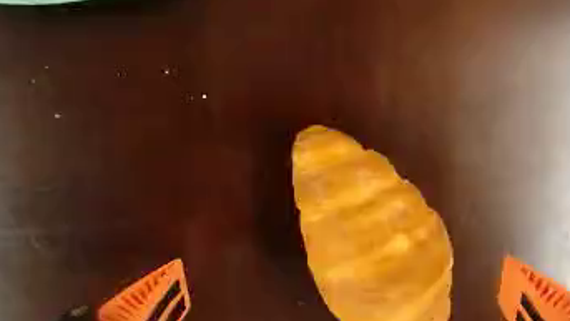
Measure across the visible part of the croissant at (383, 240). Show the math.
True size ≈ 6.4 cm
Opposite edges: (322, 297), (425, 202)
Apparent size = √((425 - 322)² + (297 - 202)²) = 140 px
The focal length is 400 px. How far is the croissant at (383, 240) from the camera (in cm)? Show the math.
Depth = focal length × true size / apparent size = 400 × 6.4 / 140 = 18.3 cm
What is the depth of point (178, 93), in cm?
19.0
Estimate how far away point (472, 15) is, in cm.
20.3
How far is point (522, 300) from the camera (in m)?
0.159
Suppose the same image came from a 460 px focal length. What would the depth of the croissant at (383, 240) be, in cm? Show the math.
Depth = focal length × true size / apparent size = 460 × 6.4 / 140 = 21.0 cm
